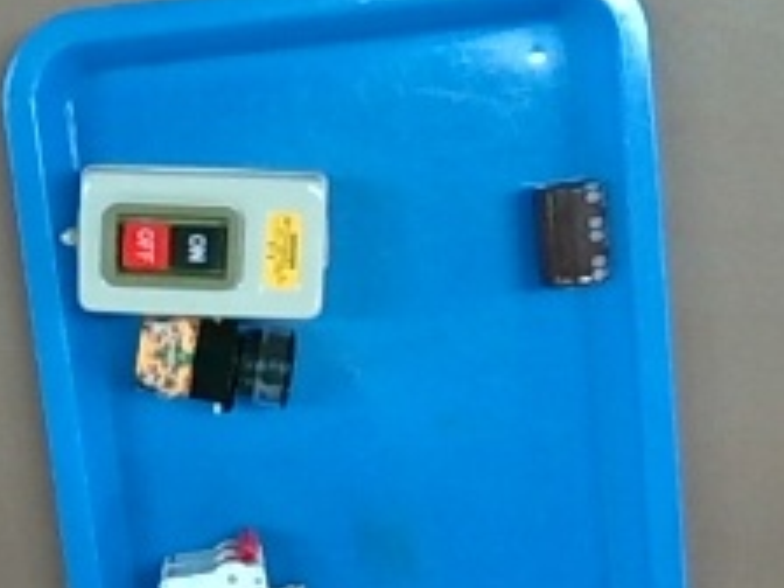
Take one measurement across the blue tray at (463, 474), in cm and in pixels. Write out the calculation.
Actual size ≈ 26.1 cm
Edge pixels: (43, 401), (665, 332)
Size in pixels = sqrt((665 - 43)^2 + (401 - 332)^2) = 626 px
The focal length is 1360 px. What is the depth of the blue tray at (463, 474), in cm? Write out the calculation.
Depth = focal length * actual size / size in pixels = 1360 * 26.1 / 626 = 56.7 cm
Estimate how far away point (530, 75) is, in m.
0.573
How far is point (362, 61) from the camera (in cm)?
57.4
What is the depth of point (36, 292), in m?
0.561
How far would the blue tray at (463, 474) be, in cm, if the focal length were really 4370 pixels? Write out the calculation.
Depth = focal length * actual size / size in pixels = 4370 * 26.1 / 626 = 182.2 cm
